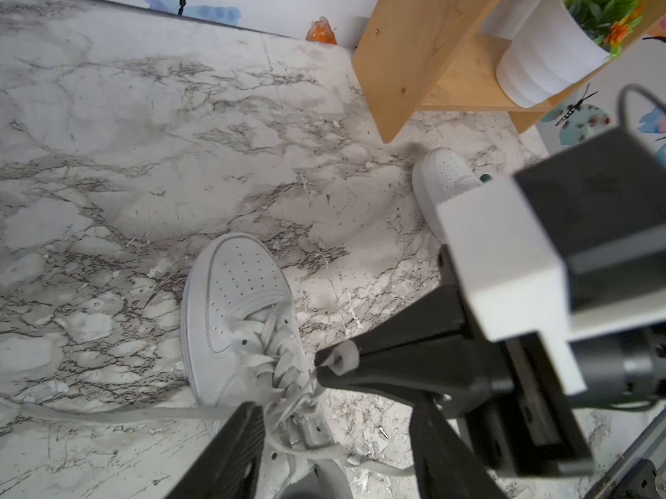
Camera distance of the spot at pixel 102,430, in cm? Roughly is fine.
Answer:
23 cm
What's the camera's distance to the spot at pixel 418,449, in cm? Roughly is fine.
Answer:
9 cm
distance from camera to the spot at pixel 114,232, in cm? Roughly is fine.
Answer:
28 cm
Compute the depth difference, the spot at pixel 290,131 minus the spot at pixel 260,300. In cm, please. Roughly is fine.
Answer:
15 cm
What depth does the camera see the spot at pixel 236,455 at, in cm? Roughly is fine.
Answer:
7 cm
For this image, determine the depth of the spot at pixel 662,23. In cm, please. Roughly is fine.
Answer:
52 cm
